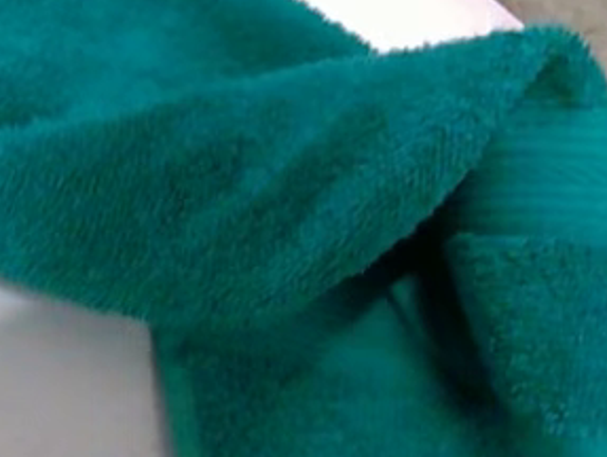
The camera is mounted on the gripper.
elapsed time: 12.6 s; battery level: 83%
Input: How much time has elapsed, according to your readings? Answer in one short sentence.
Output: The elapsed time is 12.6 s.
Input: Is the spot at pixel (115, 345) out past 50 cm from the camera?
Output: nope
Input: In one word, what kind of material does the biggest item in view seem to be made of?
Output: Fabric
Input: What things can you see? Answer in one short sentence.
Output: I can see a teal-green towel, a pale surface beneath it and a bit of brownish background in the top right corner.
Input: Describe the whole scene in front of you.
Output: A fluffy teal-green towel fills most of the view, with one part folded over the rest and a dark shadow beneath the fold. A smoother ribbed band shows on the right. Pale areas are visible at the lower left and at the top, and a small brownish patch is in the top right corner.
